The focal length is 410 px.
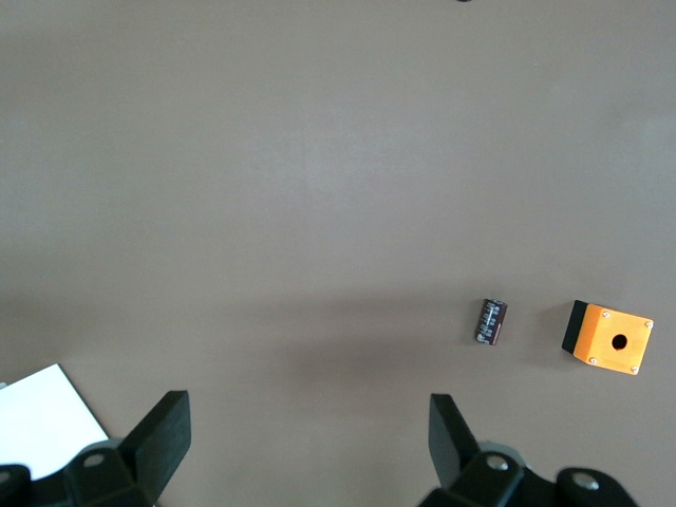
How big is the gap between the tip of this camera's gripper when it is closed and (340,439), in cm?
50.1

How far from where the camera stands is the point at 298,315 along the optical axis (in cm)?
59.8

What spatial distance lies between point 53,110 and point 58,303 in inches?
10.98

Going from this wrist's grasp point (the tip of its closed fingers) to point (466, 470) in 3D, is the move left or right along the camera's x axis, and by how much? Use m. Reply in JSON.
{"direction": "right", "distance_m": 0.043}

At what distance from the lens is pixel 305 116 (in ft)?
1.87

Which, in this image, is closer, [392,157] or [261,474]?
[392,157]

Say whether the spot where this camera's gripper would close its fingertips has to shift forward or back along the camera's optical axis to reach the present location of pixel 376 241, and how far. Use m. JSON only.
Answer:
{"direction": "forward", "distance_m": 0.423}

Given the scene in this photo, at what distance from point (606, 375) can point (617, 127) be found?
0.36 m

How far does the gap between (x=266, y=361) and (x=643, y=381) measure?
1.839 feet

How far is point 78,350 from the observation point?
60.6 cm

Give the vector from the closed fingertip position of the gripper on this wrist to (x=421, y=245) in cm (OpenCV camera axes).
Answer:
(12.7, -7.3, 42.3)

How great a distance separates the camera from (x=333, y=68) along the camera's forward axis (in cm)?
56.5

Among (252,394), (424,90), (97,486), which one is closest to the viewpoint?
(97,486)

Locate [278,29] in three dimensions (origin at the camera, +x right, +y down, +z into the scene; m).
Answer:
(-0.086, -0.312, 0.561)

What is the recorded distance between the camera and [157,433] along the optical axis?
4.83 inches

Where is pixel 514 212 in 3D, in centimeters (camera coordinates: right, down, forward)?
(24.8, -6.0, 58.1)

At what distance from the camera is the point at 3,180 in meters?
0.58

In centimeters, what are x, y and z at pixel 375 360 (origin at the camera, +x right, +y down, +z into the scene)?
(5.1, 15.6, 60.3)

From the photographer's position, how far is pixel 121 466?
0.11 metres

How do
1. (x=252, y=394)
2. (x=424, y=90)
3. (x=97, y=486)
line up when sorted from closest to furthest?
(x=97, y=486), (x=424, y=90), (x=252, y=394)

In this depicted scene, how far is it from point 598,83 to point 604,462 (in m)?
0.56

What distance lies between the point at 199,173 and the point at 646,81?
63.9 cm

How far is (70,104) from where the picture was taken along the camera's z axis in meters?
0.57

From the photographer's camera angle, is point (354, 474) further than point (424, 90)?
Yes

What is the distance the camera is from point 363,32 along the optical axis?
0.56 m

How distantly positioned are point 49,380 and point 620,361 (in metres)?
0.78
